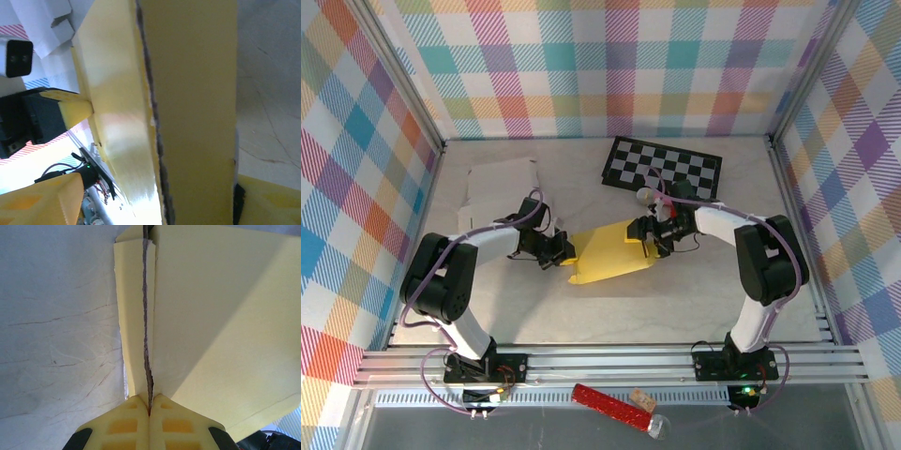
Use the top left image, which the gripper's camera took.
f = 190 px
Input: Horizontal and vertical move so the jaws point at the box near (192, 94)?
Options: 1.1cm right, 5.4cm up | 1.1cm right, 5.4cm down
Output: 1.1cm right, 5.4cm up
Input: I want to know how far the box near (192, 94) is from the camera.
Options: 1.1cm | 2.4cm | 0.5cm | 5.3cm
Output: 5.3cm
